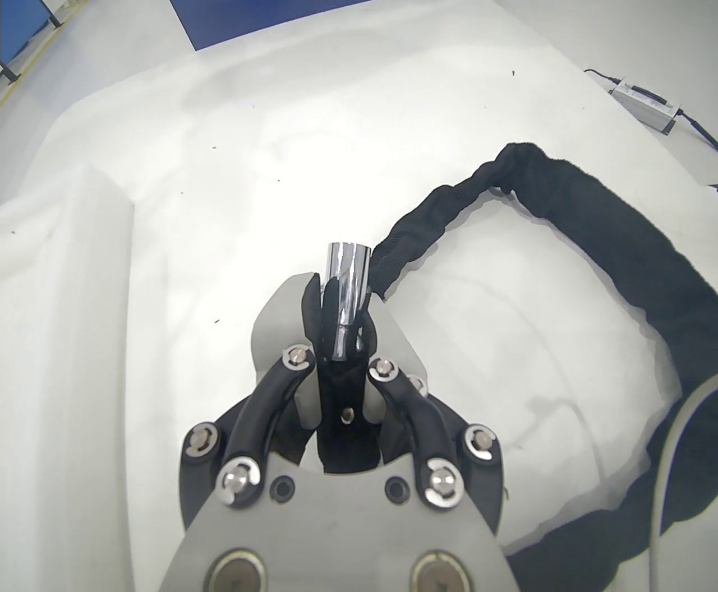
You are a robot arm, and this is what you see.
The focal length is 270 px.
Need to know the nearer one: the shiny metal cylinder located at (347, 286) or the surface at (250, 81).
the shiny metal cylinder located at (347, 286)
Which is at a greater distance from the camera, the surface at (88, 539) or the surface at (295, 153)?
the surface at (295, 153)
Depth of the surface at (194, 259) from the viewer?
~7.6 in
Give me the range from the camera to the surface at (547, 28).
~50.8 in
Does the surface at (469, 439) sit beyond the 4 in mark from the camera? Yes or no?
no
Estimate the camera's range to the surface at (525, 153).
~6.0 in
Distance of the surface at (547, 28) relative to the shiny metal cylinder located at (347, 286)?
~86.2 in
